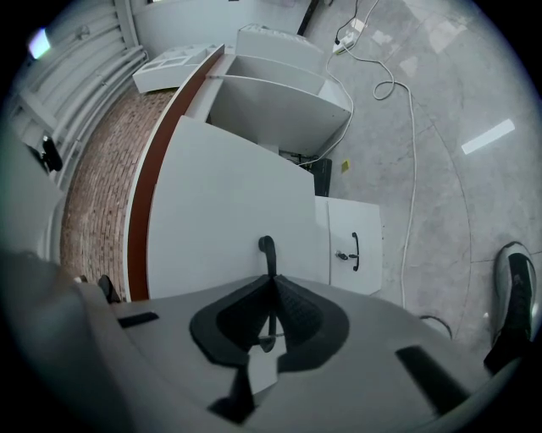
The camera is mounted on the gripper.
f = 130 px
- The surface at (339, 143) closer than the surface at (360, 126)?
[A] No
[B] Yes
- A
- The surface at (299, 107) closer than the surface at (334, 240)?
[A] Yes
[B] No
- B
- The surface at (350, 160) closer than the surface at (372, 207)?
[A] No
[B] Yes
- A
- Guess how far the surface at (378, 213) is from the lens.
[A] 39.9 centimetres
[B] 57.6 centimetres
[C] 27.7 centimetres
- A
